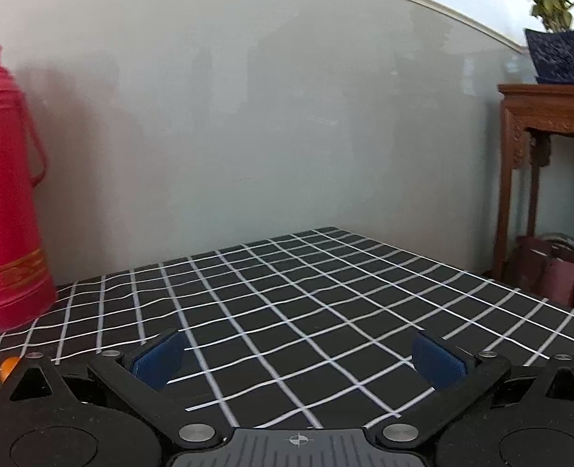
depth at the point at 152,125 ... 49.3cm
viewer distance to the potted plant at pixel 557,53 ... 58.2cm
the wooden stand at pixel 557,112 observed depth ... 60.1cm
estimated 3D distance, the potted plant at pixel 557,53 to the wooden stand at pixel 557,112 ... 17.1cm
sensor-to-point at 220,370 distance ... 25.9cm
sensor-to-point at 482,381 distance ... 6.7cm
